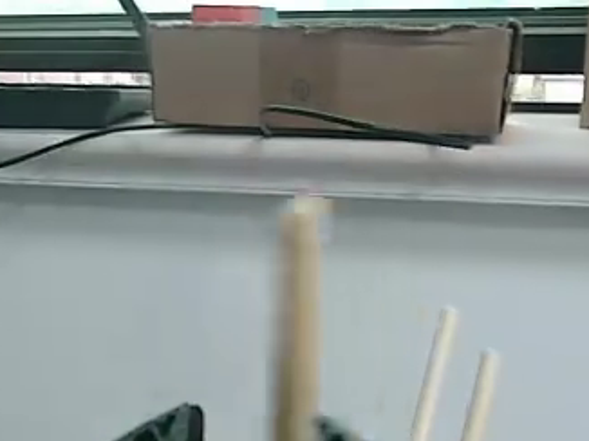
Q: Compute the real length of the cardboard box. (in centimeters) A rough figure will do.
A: about 18 centimeters
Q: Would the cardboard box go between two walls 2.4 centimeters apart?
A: no
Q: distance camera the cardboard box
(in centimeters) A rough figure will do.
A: about 40 centimeters
